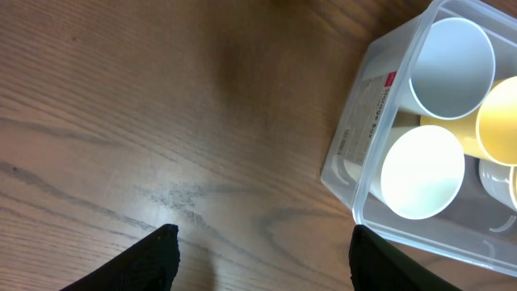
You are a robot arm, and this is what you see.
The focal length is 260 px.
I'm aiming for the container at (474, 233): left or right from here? right
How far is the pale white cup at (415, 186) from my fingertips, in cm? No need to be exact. 17cm
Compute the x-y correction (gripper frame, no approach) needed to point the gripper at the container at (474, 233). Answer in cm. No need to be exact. right 28cm, down 18cm
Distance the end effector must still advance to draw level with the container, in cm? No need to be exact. 18cm
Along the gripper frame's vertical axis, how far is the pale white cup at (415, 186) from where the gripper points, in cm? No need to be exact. down 5cm
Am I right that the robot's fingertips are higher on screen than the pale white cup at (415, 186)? no
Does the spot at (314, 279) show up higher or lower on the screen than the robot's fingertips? lower
